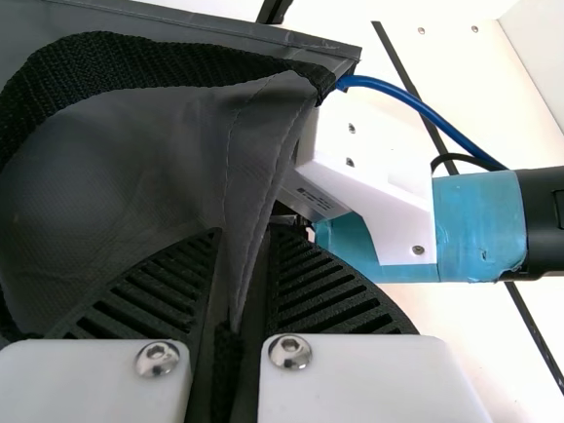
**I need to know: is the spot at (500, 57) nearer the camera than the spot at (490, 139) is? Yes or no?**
no

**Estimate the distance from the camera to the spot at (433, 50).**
~57.9 centimetres

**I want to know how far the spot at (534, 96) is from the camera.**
~65.1 centimetres

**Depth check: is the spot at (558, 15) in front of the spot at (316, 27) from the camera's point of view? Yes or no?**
no

